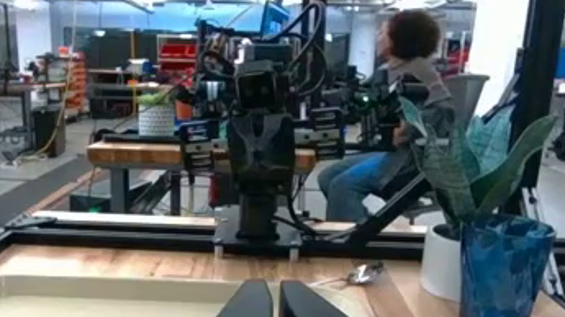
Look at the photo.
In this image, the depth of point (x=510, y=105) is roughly 73.6 centimetres.
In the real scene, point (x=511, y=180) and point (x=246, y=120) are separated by 31.3 centimetres, point to point.
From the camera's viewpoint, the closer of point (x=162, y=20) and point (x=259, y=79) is point (x=259, y=79).
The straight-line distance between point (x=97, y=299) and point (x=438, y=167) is 41.8 centimetres.
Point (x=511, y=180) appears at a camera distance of 62.0 centimetres.
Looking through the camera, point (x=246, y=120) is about 65.9 centimetres away.
